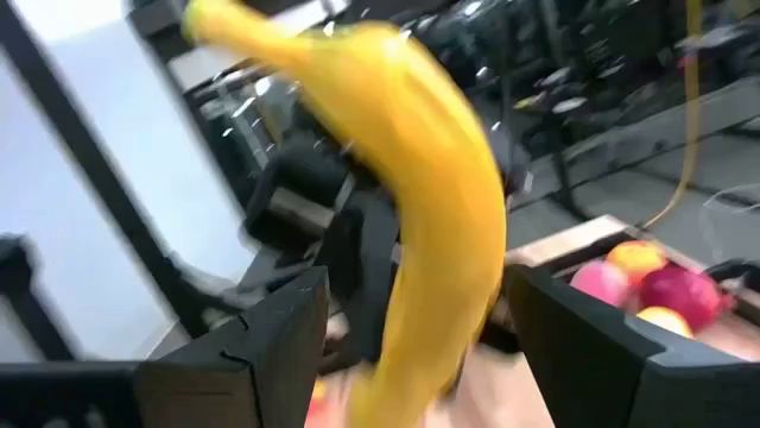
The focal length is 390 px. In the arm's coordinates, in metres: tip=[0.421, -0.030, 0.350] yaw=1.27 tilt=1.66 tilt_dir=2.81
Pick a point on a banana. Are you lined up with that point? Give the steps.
Banana: at (416, 202)
Where the gripper would land if lowered straight down: (425, 278)
Gap right in the image ≈ 0.004 m
Gap up in the image ≈ -0.001 m
Image right, in the arm's axes = (cos(yaw), sin(yaw)) = (cos(1.27), sin(1.27)) = (0.296, 0.955)
Image up, in the arm's axes = (-sin(yaw), cos(yaw)) = (-0.955, 0.296)
Move = gap right × image right + gap up × image up = 0.004 × (0.296, 0.955) + (-0.001) × (-0.955, 0.296) = (0.002, 0.004) m
New position = tip + move = (0.421, -0.030) + (0.002, 0.004) = (0.423, -0.026) m
Distance to move = √(0.002² + 0.004²) = 0.004 m
Lined up (within 0.02 m)? 0.004 < 0.02, so yes
